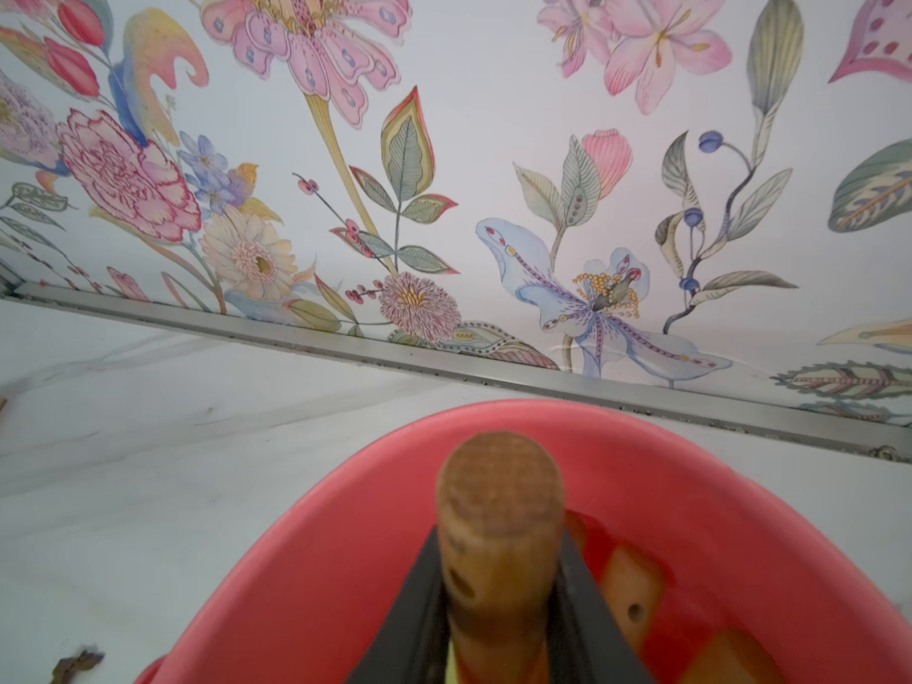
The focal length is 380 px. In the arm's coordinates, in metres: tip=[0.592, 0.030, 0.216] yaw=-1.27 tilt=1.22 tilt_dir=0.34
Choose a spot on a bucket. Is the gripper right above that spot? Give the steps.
Bucket: pixel (288, 621)
Going straight down, the gripper lands at: (497, 546)
Error right in the image ~ -0.076 m
Error up in the image ~ -0.007 m
Image right, in the arm's axes = (cos(yaw), sin(yaw)) = (cos(-1.27), sin(-1.27)) = (0.296, -0.955)
Image up, in the arm's axes = (-sin(yaw), cos(yaw)) = (0.955, 0.296)
Move = error right * image right + error up * image up = -0.076 * (0.296, -0.955) + (-0.007) * (0.955, 0.296) = (-0.029, 0.071) m
Goal = tip + move = (0.592, 0.030) + (-0.029, 0.071) = (0.563, 0.101) m
Distance to move = sqrt((-0.029)**2 + 0.071**2) = 0.077 m
Lined up (within 0.02 m)? 0.077 >= 0.02, so no
